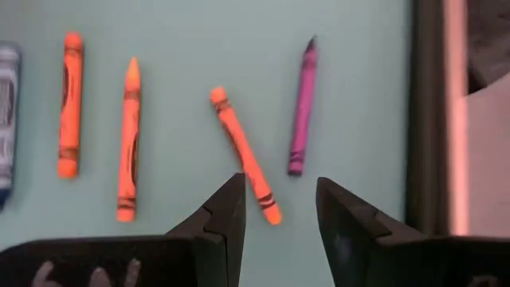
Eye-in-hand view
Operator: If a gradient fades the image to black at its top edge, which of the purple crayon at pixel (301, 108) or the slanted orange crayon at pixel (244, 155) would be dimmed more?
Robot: The purple crayon.
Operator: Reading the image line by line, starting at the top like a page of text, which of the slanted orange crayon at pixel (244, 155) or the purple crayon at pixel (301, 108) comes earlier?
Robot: The purple crayon.
